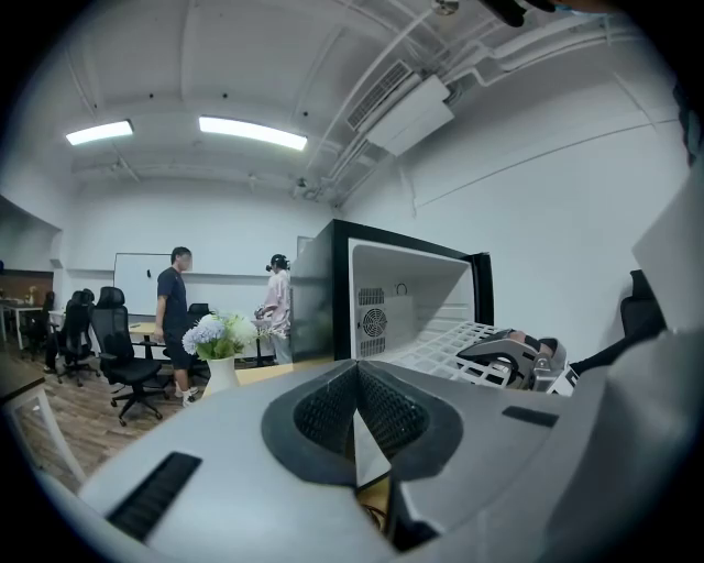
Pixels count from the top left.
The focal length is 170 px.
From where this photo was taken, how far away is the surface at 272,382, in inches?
Approximately 3.0 inches.

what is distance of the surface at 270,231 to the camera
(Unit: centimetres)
It's about 266.3 centimetres away.

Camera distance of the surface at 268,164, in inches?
Close to 87.3 inches.

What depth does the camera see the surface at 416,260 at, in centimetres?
Depth: 30.9 centimetres.

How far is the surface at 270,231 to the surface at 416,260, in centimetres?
It's about 294.7 centimetres.

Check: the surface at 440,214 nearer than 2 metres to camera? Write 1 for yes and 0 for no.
1

